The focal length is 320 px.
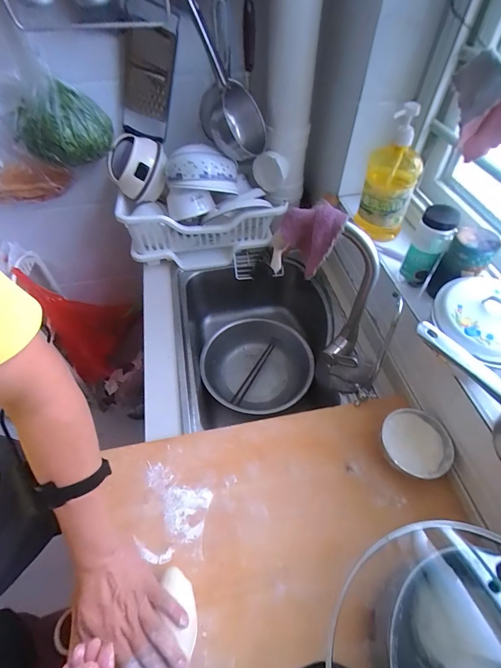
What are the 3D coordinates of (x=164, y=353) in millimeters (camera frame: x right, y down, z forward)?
(-212, 48, 792)

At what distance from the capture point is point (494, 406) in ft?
1.648

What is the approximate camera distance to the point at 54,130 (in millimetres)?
736

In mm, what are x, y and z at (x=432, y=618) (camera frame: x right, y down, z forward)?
(268, 420, 475)

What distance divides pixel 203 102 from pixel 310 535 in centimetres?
94.6

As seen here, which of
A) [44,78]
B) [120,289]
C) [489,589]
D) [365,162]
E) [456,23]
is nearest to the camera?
[489,589]

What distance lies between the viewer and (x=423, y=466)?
0.541 meters

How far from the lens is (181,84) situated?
78.6cm

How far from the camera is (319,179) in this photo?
1136 millimetres

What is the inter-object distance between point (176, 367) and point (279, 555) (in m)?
0.431

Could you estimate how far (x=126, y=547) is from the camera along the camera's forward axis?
1.543 feet

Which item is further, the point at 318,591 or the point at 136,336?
the point at 136,336

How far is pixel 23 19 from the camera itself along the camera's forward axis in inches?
25.51

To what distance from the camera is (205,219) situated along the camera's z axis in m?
0.818

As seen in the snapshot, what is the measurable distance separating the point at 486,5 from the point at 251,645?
1.045 metres

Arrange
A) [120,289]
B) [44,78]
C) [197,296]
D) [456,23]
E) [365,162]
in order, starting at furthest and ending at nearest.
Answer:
1. [120,289]
2. [197,296]
3. [365,162]
4. [44,78]
5. [456,23]

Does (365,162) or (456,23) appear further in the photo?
(365,162)

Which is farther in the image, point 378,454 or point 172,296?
point 172,296

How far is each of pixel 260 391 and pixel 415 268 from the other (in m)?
0.513

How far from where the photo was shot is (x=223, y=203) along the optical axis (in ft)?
2.631

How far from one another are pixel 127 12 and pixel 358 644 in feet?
4.158

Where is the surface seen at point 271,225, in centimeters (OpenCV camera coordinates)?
(6.3, -32.5, 96.9)

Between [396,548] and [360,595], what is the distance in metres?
0.091
